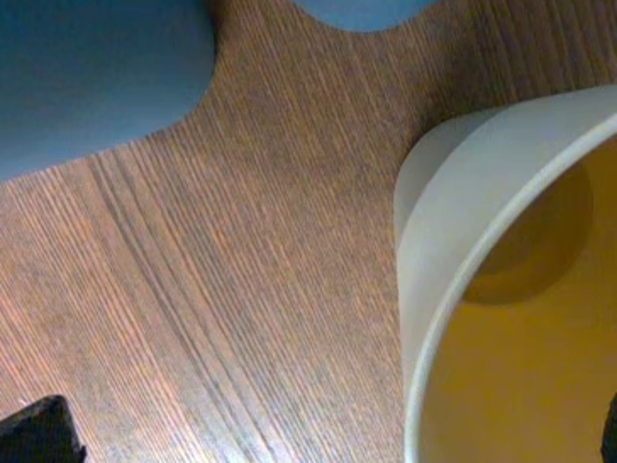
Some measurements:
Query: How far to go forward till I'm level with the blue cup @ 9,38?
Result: Around 0.010 metres.
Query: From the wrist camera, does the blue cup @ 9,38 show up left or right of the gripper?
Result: Left.
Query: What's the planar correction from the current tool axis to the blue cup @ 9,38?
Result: Left 0.047 metres and up 0.063 metres.
